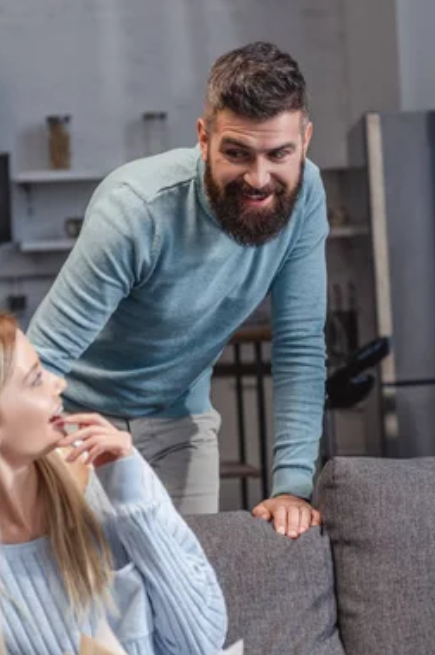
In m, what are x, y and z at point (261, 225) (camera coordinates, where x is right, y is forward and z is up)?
(0.08, 2.64, 0.18)

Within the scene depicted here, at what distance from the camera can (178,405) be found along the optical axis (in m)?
2.94

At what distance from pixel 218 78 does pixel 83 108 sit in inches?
238

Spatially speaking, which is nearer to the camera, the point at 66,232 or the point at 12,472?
the point at 12,472

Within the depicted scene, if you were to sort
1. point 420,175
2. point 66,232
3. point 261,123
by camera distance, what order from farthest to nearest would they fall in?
point 66,232
point 420,175
point 261,123

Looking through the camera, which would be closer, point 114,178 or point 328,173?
point 114,178

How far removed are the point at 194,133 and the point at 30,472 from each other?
6663 millimetres

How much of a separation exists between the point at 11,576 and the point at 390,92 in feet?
19.2

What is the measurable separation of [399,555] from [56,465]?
0.73 meters

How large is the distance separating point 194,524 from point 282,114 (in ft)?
2.38

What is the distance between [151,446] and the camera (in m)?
2.92

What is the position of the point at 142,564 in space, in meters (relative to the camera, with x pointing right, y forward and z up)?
(-0.11, 2.07, -0.34)

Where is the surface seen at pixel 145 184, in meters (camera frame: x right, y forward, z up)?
(-0.13, 2.74, 0.26)

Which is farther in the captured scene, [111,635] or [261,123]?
[261,123]

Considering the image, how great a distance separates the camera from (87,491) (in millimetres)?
2186

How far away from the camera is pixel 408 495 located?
2.62m

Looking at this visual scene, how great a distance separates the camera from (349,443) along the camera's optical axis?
27.0ft

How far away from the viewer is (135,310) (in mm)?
2821

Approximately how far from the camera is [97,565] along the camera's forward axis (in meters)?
2.09

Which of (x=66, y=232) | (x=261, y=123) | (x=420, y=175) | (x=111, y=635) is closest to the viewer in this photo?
(x=111, y=635)

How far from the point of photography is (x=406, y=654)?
2499 millimetres

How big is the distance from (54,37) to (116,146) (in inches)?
28.4

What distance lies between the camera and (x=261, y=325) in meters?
8.09
